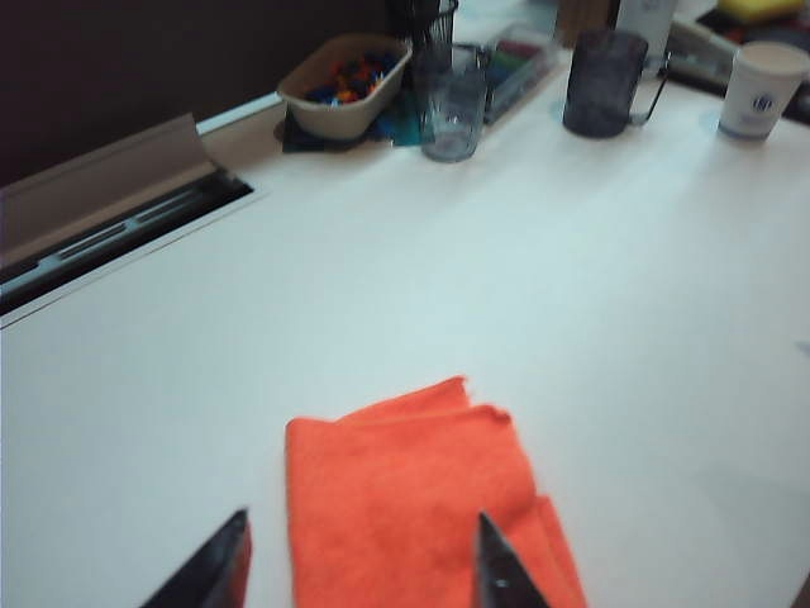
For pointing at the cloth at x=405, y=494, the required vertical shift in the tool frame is down.
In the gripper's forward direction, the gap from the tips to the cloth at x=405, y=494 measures 7.3in.
